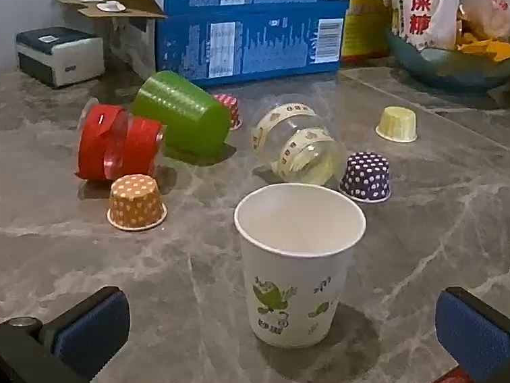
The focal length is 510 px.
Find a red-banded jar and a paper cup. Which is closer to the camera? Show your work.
Red-banded jar: at (117, 147), depth ≈ 40.0 cm
Paper cup: at (299, 264), depth ≈ 24.1 cm
Depths: 24.1 < 40.0
Closer: paper cup
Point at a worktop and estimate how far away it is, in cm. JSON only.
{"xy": [484, 212], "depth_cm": 42.8}
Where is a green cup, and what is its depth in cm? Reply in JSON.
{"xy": [184, 113], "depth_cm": 46.4}
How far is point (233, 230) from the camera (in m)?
0.384
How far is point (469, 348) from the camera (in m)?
0.116
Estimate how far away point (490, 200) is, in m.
0.448
